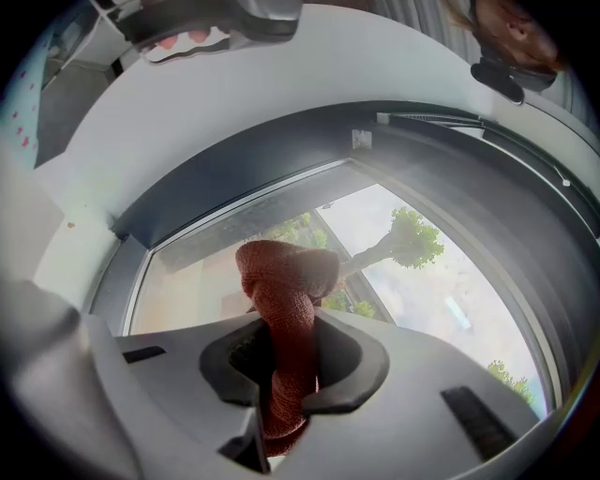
<question>Work out how far the bunched rust-red cloth at pixel x=280, y=280 is from the camera's viewpoint. A rough figure will do.</question>
<answer>I'd estimate 8 cm.</answer>
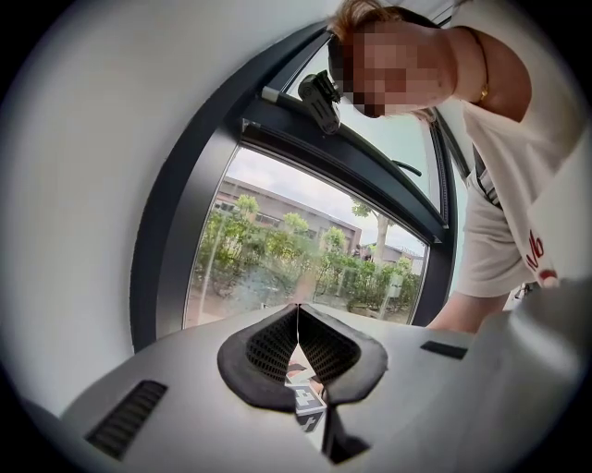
<question>Work out how far the point at x=180, y=264 is from the camera's viewpoint. A rough figure will do.</question>
<answer>I'd estimate 18 cm.</answer>
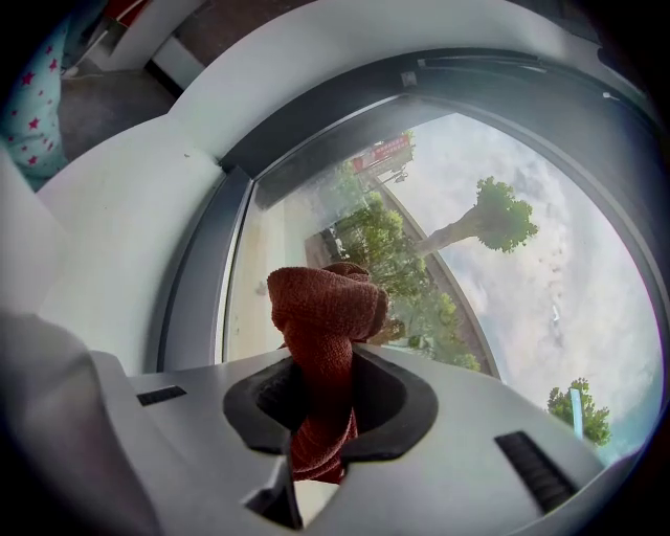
<question>Work out how far the red-brown cloth at pixel x=322, y=309 is from the camera's viewpoint. A rough figure will do.</question>
<answer>I'd estimate 8 cm.</answer>
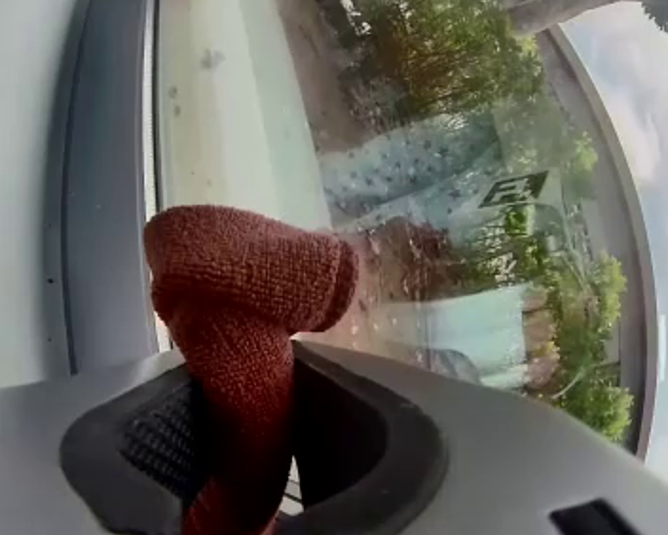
<question>Work out how far the rust-red cloth at pixel x=238, y=287 is from the camera's viewpoint. A rough figure will do.</question>
<answer>I'd estimate 8 cm.</answer>
